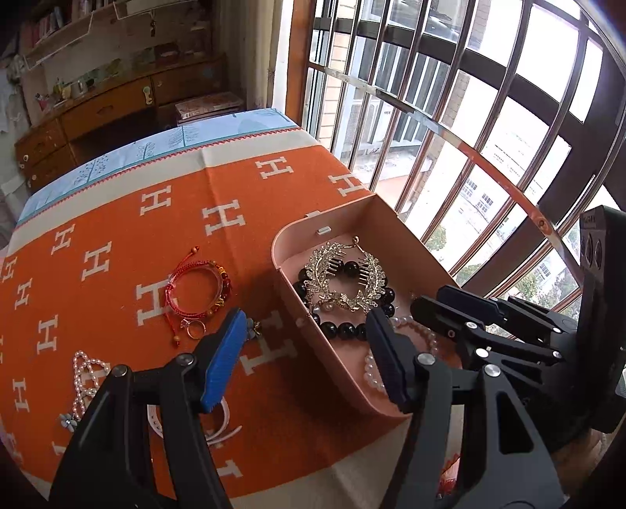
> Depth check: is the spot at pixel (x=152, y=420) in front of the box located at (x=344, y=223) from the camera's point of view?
Yes
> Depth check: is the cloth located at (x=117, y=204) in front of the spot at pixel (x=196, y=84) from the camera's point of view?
Yes
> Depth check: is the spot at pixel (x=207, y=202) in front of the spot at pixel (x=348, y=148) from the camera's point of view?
Yes
